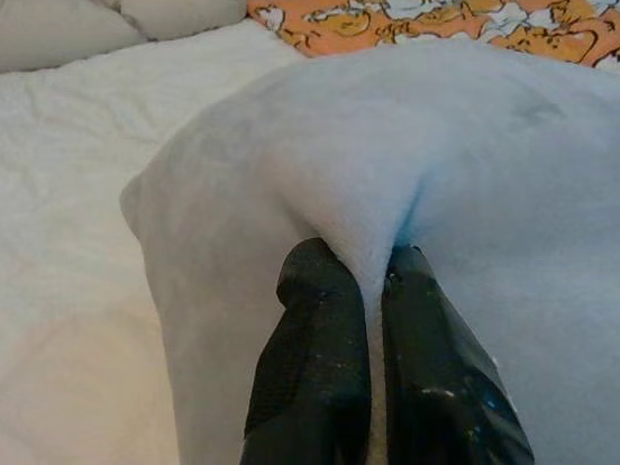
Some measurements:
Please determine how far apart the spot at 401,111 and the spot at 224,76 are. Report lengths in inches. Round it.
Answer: 28 inches
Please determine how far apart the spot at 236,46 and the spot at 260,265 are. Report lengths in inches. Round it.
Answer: 33 inches
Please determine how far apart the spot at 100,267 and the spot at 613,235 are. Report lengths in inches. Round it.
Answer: 16 inches
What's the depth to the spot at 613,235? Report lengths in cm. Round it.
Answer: 12 centimetres
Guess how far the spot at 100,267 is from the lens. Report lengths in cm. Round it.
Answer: 43 centimetres
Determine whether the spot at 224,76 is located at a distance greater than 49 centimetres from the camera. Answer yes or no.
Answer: yes
